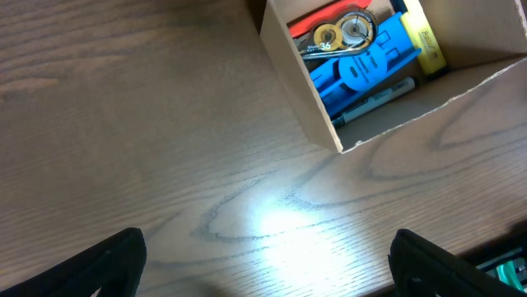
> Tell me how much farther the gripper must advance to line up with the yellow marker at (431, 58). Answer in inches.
9.5 in.
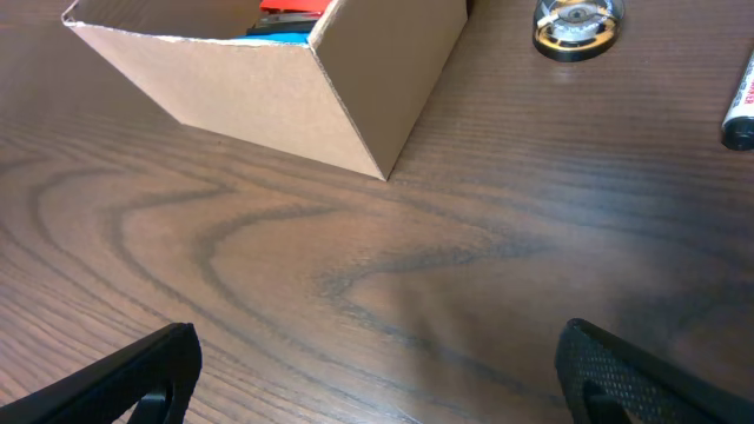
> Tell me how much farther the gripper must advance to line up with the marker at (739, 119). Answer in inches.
3.8 in.
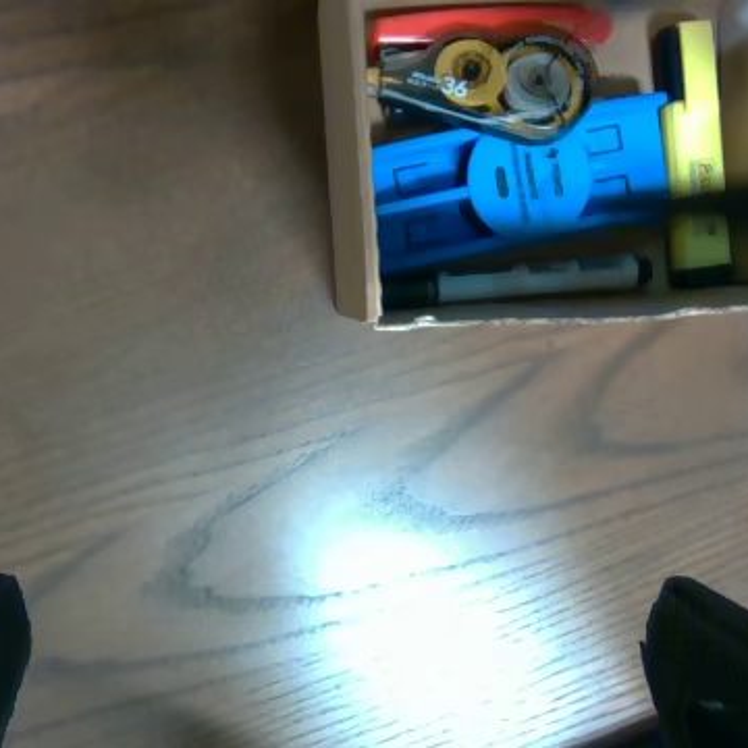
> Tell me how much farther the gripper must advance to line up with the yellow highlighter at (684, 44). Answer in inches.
10.1 in.
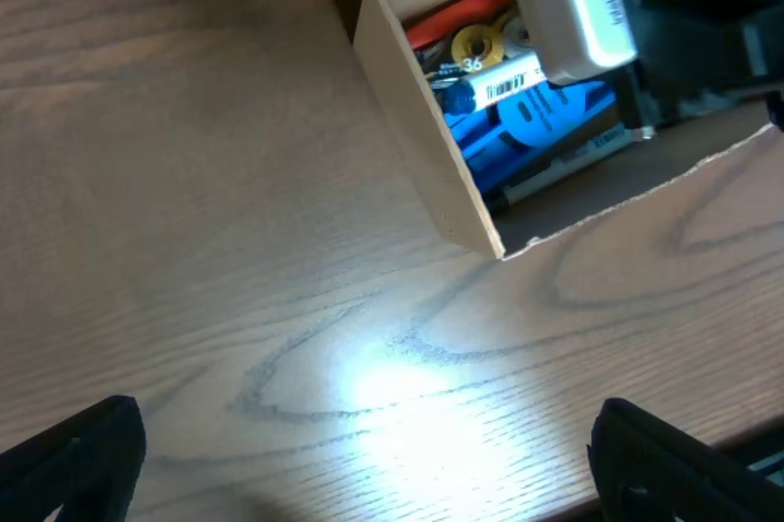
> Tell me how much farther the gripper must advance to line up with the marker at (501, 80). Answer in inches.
8.3 in.
